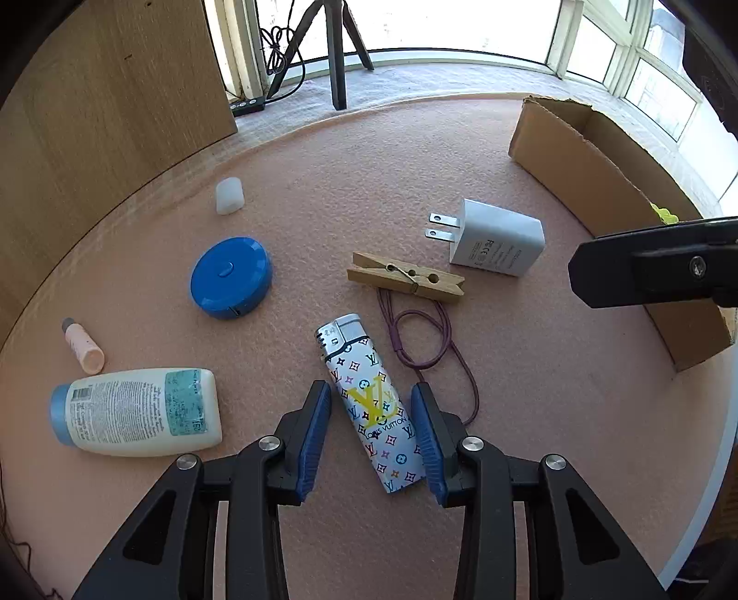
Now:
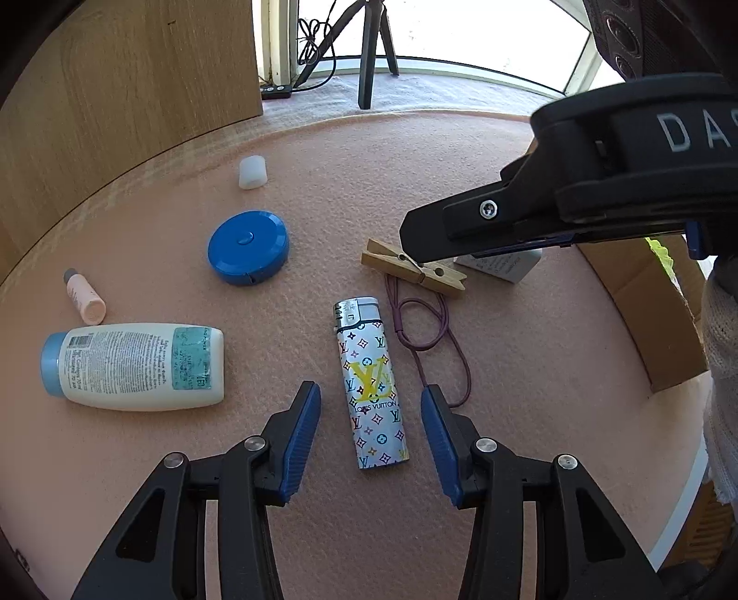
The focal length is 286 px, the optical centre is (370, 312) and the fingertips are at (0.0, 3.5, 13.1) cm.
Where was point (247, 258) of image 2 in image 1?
[229, 291]
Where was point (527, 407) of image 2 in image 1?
[543, 413]
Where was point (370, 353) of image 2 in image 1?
[365, 374]
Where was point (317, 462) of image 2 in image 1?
[324, 495]
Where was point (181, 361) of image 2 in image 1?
[175, 407]
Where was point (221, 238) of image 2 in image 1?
[202, 272]
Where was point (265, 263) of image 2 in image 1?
[248, 293]
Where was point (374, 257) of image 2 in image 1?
[360, 272]
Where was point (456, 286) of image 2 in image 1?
[454, 291]
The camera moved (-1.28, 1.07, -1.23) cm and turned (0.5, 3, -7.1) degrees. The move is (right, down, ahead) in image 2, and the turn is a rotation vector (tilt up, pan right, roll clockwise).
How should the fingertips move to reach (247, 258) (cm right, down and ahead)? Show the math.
In image 1: (229, 291)
Lens distortion: too large to triangulate
Depth ~ 15.4 cm
Right of the camera ~ -7.2 cm
Down from the camera ~ -3.1 cm
Offset = (right, down, depth) - fingertips = (-7.2, -3.1, 15.4) - (0.0, 3.5, 13.1) = (-7.2, -6.6, 2.3) cm
Between the fingers? no
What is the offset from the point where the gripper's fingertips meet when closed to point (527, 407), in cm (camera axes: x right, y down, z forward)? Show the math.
In image 1: (543, 413)
Lens distortion: too large to triangulate
Depth ~ 14.2 cm
Right of the camera ~ 9.2 cm
Down from the camera ~ 5.6 cm
Offset = (right, down, depth) - fingertips = (9.2, 5.6, 14.2) - (0.0, 3.5, 13.1) = (9.2, 2.1, 1.1) cm
Between the fingers? no
